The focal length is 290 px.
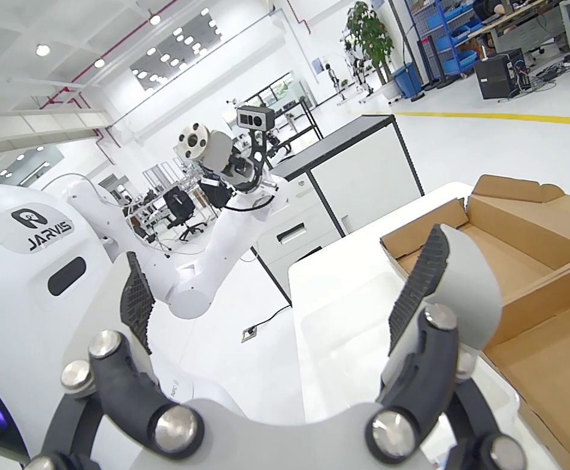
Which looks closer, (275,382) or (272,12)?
(275,382)

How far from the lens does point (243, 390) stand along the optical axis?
1571mm

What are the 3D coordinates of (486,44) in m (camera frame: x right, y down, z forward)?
(2.466, -2.349, 3.349)

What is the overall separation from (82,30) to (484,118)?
20.561ft

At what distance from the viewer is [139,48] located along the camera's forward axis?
18.850 feet

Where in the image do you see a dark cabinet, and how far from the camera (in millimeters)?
[349,164], 1078 millimeters

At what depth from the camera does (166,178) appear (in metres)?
5.931

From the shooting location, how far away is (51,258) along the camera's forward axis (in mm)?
329

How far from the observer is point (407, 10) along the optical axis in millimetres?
3846

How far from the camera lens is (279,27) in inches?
226.17

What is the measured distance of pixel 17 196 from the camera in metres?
0.346

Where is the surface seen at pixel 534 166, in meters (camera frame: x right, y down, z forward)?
(1.661, -0.461, 1.825)

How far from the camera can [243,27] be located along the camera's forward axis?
229.70 inches

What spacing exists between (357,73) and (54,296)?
617.9 centimetres

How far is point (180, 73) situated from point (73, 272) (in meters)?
6.783

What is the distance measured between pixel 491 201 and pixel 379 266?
292mm

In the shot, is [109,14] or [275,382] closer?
[275,382]

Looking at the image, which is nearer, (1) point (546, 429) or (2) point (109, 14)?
(1) point (546, 429)
